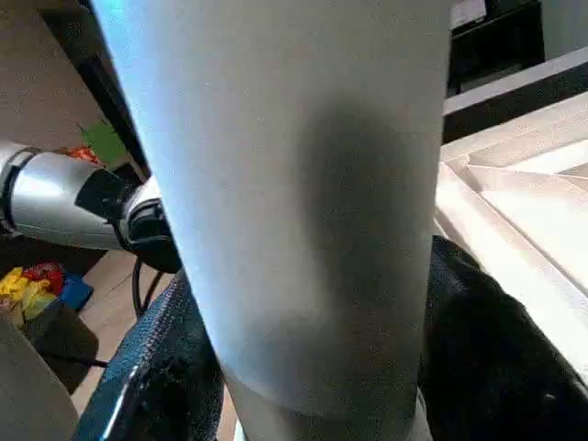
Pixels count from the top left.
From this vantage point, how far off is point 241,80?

40 mm.

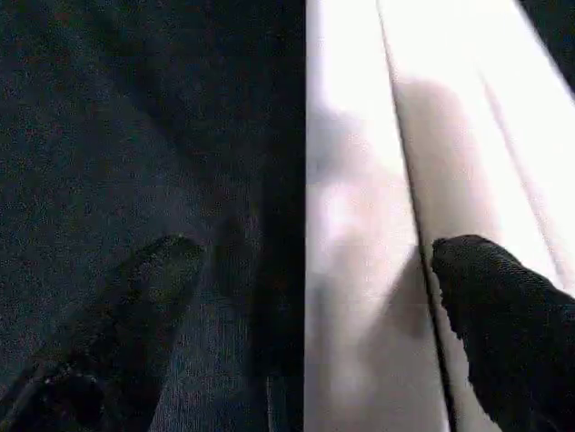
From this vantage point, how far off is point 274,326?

157 mm.

